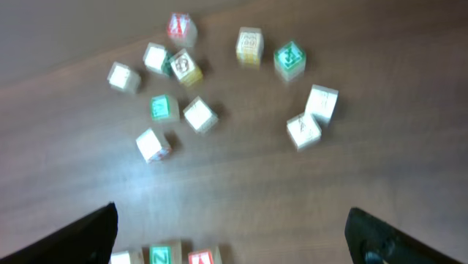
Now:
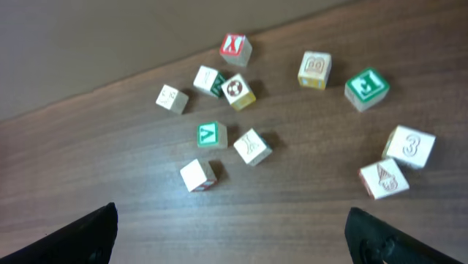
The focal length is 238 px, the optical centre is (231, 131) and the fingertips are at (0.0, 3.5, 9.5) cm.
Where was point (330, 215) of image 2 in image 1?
[267, 167]
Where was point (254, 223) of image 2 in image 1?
[206, 182]
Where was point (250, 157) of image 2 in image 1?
[199, 124]
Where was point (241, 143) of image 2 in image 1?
[190, 112]
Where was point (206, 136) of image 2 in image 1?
[159, 109]
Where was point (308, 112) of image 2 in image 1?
[247, 84]
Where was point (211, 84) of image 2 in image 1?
[161, 63]
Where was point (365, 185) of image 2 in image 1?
[290, 138]
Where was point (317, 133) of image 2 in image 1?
[255, 101]
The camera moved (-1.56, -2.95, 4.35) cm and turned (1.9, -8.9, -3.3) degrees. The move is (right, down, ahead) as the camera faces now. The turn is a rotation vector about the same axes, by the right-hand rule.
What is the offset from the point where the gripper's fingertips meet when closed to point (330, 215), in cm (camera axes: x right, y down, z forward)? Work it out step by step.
Same point in image 1: (267, 167)
Lens distortion: small
Without the rotation = (267, 167) rotated by (-1.9, 8.9, 3.3) degrees = (304, 180)
Parallax in y = 180 − 215 = -35 px
Pixels from centre = 180 − 131 = 49 px
Depth = (focal length × move down − pixels from centre × move ahead) ÷ parallax = (238 × (-2.95) − 49 × 4.35) ÷ (-35) = (-702.1 − 213.15) ÷ (-35) = -915.25 ÷ (-35) = 26.1 cm
Right of the camera = (x − centre x) × depth ÷ focal length = (330 − 231) × 26.1 ÷ 238 = 10.9 cm
Down from the camera = (y − centre y) × depth ÷ focal length = (215 − 131) × 26.1 ÷ 238 = 9.2 cm
From the fingertips = (right, down, depth) − fingertips = (10.9, 9.2, 26.1) − (0.0, 3.5, 9.5) = (10.9, 5.7, 16.6) cm
Between the fingers? no
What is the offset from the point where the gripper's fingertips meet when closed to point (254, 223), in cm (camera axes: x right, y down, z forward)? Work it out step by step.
Same point in image 1: (206, 182)
Lens distortion: small
Without the rotation = (206, 182) rotated by (-1.9, 8.9, 3.3) degrees = (240, 190)
Parallax in y = 190 − 223 = -33 px
Pixels from centre = 190 − 131 = 59 px
Depth = (focal length × move down − pixels from centre × move ahead) ÷ parallax = (238 × (-2.95) − 59 × 4.35) ÷ (-33) = (-702.1 − 256.65) ÷ (-33) = -958.75 ÷ (-33) = 29.1 cm
Right of the camera = (x − centre x) × depth ÷ focal length = (254 − 231) × 29.1 ÷ 238 = 2.8 cm
Down from the camera = (y − centre y) × depth ÷ focal length = (223 − 131) × 29.1 ÷ 238 = 11.2 cm
From the fingertips = (right, down, depth) − fingertips = (2.8, 11.2, 29.1) − (0.0, 3.5, 9.5) = (2.8, 7.7, 19.6) cm
Between the fingers? no
